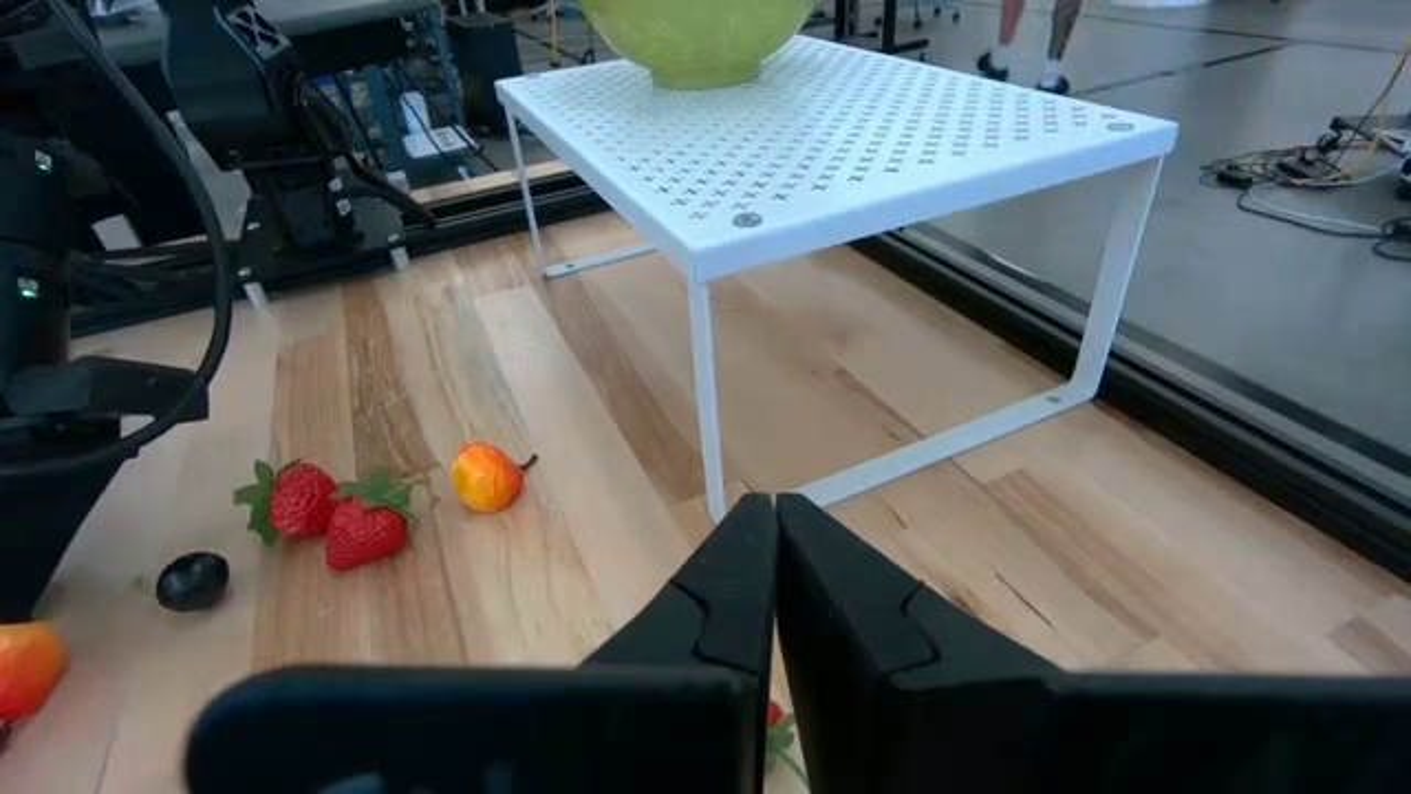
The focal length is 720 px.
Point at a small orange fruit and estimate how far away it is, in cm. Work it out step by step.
Position in the image: (488, 475)
Edge pixels: (454, 468), (521, 488)
Size in the image = √((521 - 454)² + (488 - 468)²) = 70 px
Actual size ≈ 3.2 cm
Depth = focal length × actual size / size in the image = 720 × 3.2 / 70 = 32.9 cm
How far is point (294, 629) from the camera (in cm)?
28.8
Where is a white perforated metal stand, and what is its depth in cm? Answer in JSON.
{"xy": [757, 173], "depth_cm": 28.0}
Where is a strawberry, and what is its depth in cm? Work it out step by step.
Position in the image: (287, 497)
Edge pixels: (285, 466), (285, 534)
Size in the image = 534 - 466 = 68 px
Actual size ≈ 3.2 cm
Depth = focal length × actual size / size in the image = 720 × 3.2 / 68 = 33.9 cm
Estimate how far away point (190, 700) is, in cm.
26.4
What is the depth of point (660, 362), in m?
0.429
